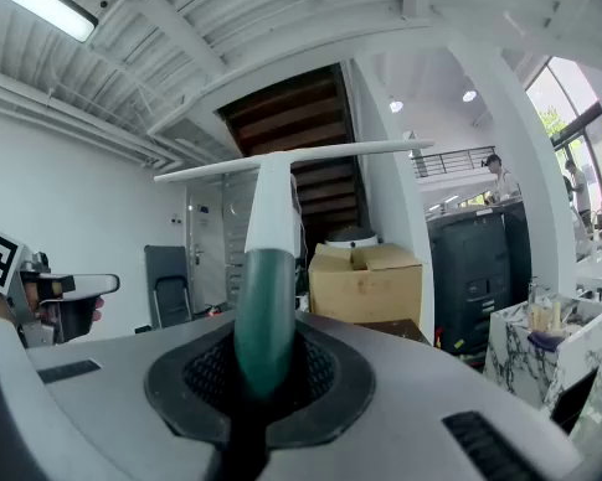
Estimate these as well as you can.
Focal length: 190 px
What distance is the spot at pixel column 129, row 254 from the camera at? 1.69 meters
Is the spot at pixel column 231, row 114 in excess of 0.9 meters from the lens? Yes
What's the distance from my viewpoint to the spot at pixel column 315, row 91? 1.46 meters
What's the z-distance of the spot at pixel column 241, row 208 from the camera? 1.34 meters
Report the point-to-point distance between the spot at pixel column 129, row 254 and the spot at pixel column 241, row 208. 1.65 meters
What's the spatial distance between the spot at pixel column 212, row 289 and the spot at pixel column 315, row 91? 3.15 meters
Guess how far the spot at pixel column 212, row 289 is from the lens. 2.92 meters
